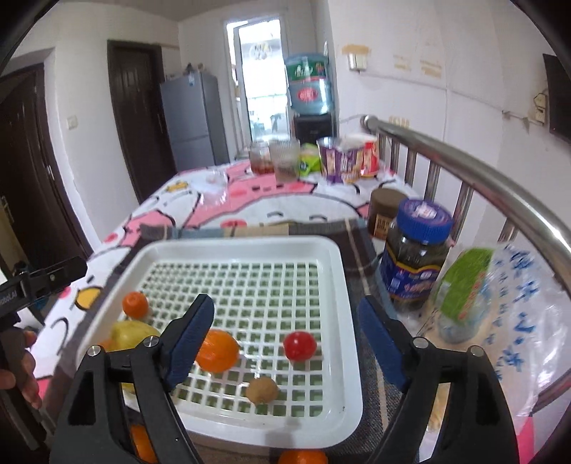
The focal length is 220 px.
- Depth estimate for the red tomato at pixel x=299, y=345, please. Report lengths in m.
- about 0.178 m
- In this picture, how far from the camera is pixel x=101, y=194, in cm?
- about 124.8 cm
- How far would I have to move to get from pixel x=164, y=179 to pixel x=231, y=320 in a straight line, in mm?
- about 2378 mm
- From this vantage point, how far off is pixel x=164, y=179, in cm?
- about 211.0 cm
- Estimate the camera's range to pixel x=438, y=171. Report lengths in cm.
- about 43.3 cm
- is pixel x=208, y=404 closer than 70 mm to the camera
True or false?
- false
